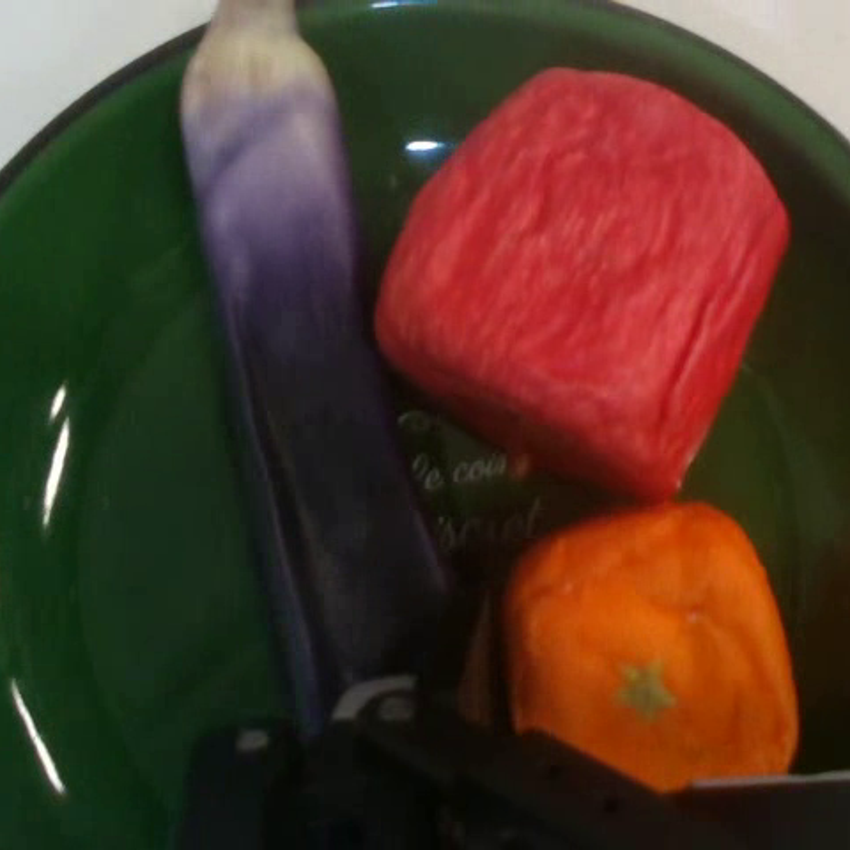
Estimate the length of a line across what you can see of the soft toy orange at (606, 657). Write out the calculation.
Physical size ≈ 5.0 cm
Edge pixels: (509, 673), (782, 629)
Size in pixels = sqrt((782 - 509)^2 + (673 - 629)^2) = 277 px
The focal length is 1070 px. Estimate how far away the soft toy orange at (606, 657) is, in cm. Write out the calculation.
Depth = focal length * physical size / size in pixels = 1070 * 5.0 / 277 = 19.3 cm
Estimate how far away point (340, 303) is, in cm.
21.8
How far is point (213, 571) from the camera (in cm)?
23.5
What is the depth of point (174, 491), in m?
0.238
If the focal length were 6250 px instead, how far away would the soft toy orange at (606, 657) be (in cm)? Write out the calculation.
Depth = focal length * physical size / size in pixels = 6250 * 5.0 / 277 = 112.8 cm
